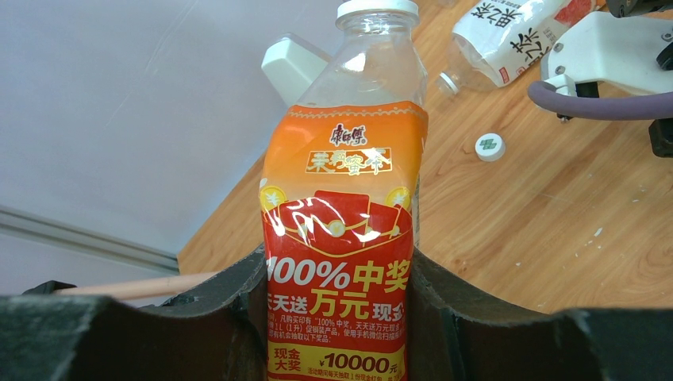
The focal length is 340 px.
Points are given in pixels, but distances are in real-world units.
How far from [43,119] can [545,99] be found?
2.091 ft

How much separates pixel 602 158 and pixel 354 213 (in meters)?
0.323

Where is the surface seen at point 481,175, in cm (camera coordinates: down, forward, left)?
(-2.0, 37.7, -15.3)

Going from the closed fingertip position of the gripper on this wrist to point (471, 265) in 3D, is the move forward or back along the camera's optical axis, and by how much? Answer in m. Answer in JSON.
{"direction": "forward", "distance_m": 0.196}

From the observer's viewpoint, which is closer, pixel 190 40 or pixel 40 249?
pixel 190 40

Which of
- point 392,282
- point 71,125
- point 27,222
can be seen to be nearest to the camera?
point 392,282

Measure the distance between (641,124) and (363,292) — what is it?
0.355 meters

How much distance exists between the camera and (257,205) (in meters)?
0.611

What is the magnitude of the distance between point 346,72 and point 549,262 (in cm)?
28.4

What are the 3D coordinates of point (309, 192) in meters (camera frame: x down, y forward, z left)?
(0.000, 0.099, 0.009)

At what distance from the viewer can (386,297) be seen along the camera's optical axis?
0.078 m

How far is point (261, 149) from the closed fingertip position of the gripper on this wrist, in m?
0.569

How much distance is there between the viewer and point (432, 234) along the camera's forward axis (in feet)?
1.266

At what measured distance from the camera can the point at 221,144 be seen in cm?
64.1

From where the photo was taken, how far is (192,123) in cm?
59.7

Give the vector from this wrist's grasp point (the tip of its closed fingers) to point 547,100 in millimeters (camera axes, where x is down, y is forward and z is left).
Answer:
(-76, 62, -129)

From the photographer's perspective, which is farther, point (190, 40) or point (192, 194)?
point (192, 194)

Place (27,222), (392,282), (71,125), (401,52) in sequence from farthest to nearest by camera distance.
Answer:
(27,222)
(71,125)
(401,52)
(392,282)

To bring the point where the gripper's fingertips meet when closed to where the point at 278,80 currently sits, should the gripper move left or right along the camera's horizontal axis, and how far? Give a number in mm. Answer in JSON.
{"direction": "left", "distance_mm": 68}

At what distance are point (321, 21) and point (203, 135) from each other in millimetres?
292

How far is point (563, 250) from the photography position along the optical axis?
0.302 m

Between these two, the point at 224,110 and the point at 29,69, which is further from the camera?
the point at 224,110

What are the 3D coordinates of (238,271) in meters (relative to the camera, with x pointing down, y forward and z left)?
(0.023, 0.100, 0.030)

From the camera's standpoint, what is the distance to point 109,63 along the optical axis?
495mm

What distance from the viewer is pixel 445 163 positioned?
0.411 meters

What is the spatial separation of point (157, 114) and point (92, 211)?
0.723 ft

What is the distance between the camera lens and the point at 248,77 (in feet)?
1.954
